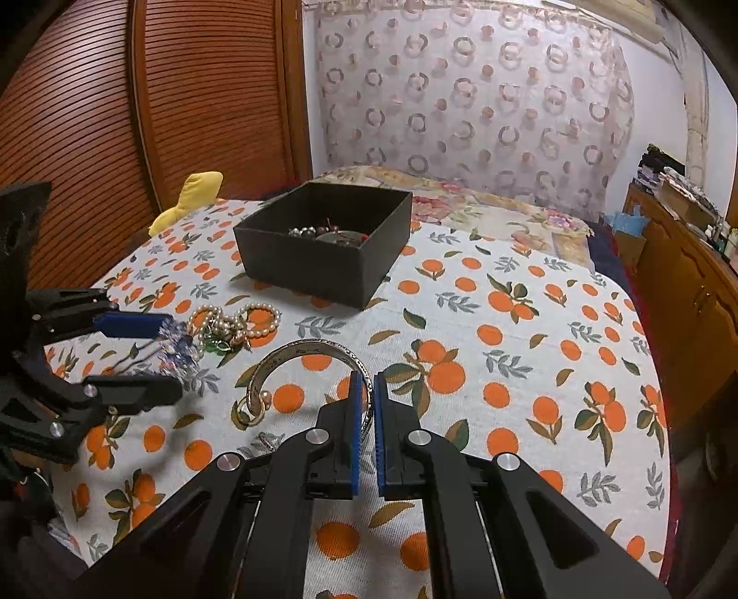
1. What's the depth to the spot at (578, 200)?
Around 147.9 cm
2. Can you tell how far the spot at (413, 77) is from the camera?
Around 144.8 cm
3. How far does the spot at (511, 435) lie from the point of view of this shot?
Around 14.3 cm
